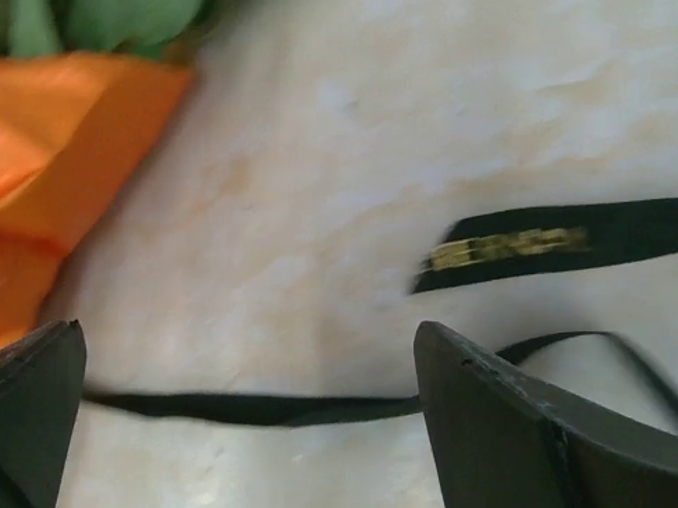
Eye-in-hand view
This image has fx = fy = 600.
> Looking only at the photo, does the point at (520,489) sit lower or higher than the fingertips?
lower
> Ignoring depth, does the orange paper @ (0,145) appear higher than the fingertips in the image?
yes
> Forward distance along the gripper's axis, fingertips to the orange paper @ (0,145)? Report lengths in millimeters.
88
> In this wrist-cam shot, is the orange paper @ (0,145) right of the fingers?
no
